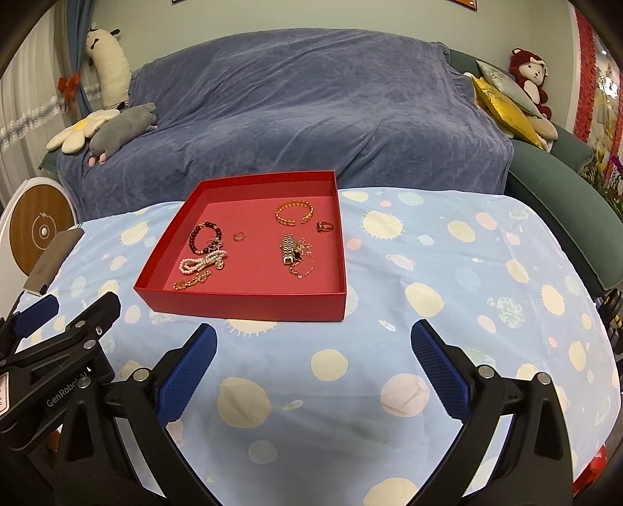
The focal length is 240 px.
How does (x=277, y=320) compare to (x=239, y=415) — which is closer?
(x=239, y=415)

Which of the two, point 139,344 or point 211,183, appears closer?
point 139,344

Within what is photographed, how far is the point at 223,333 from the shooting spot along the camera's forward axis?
0.770 ft

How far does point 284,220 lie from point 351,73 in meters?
1.06

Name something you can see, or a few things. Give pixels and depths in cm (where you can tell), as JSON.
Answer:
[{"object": "gold watch", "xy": [288, 249], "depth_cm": 30.6}, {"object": "dark-stone ring", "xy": [324, 225]}, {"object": "shallow red box", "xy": [249, 307], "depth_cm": 22.6}, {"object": "dark bead bracelet", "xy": [205, 235]}, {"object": "small ring", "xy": [238, 235]}, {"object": "gold bangle", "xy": [294, 212]}]

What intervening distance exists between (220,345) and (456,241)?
0.35m

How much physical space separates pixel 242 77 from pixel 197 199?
95.8 cm

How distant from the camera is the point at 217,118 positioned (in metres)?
0.95

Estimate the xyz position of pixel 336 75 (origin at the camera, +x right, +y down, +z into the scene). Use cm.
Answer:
(12.0, -87.2, 93.9)

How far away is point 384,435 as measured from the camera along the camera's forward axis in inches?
6.14

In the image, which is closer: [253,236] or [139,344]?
[139,344]

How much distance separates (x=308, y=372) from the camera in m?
0.21

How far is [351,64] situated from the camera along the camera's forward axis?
3.075 ft

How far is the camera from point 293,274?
11.45 inches

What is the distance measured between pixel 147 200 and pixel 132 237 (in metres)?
0.62

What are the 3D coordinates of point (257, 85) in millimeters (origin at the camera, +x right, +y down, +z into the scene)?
(-262, -811, 932)

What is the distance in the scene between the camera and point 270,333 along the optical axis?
23.5cm

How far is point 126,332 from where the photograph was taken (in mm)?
226
